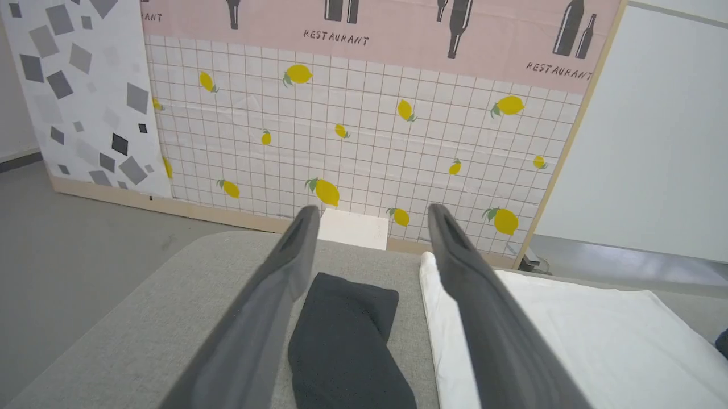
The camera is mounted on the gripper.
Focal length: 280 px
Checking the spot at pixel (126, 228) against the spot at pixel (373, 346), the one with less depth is the spot at pixel (373, 346).
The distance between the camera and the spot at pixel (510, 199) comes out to 34.7 inches.
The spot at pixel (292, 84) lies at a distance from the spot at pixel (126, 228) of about 32.4 inches.
